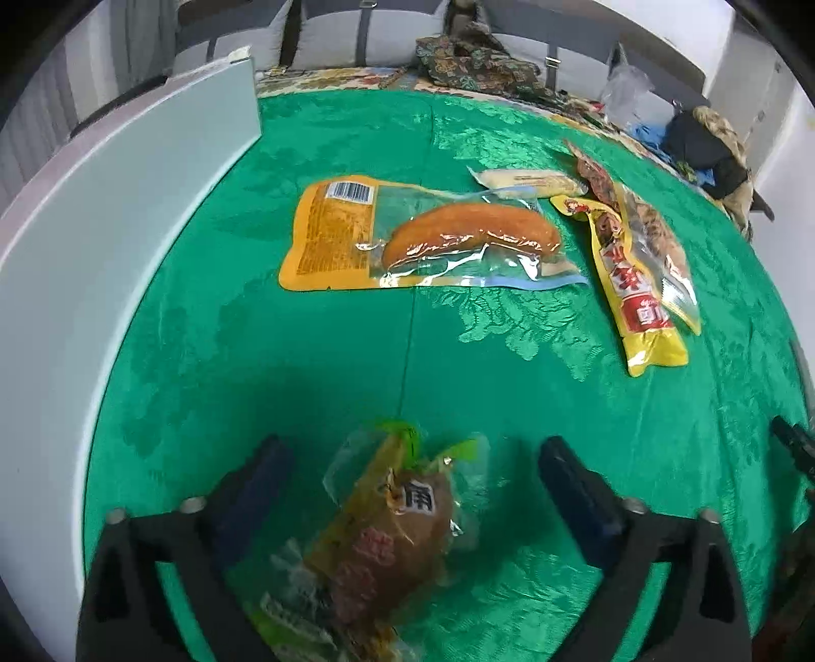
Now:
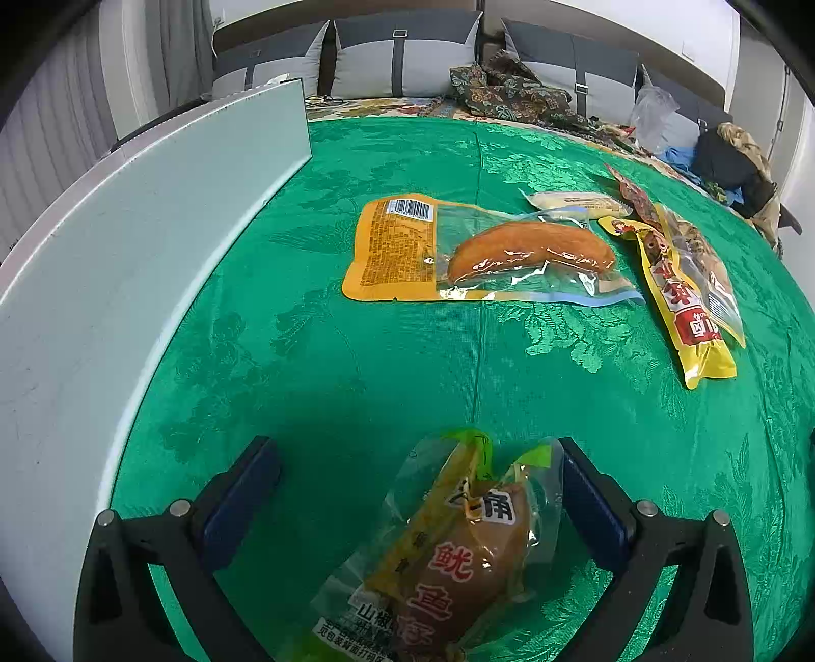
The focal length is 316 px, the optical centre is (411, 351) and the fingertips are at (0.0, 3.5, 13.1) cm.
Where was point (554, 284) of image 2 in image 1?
[493, 268]
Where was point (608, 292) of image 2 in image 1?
[552, 275]
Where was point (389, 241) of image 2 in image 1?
[326, 227]
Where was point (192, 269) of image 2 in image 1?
[143, 259]
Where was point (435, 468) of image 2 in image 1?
[365, 458]
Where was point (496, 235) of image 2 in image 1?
[434, 218]
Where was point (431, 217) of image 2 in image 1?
[371, 200]
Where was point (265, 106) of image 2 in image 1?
[216, 87]
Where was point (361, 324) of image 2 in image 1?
[296, 314]
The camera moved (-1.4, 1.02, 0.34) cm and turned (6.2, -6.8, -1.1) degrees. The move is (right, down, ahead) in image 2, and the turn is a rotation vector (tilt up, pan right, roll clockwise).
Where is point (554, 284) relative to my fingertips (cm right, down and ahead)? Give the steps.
Match in image 1: (493, 268)
Lens distortion: too large to triangulate
Estimated depth ≈ 15.7 cm
Right of the camera ≈ 7.8 cm
Down from the camera ≈ -3.6 cm
Offset = (right, down, depth) − fingertips = (7.8, -3.6, 15.7) − (0.0, 3.5, 13.1) = (7.8, -7.1, 2.6) cm
Between the fingers? no
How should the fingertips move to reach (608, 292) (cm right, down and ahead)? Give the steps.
Match in image 1: (552, 275)
Lens distortion: too large to triangulate
Estimated depth ≈ 15.4 cm
Right of the camera ≈ 11.4 cm
Down from the camera ≈ -3.4 cm
Offset = (right, down, depth) − fingertips = (11.4, -3.4, 15.4) − (0.0, 3.5, 13.1) = (11.4, -6.9, 2.3) cm
Between the fingers? no
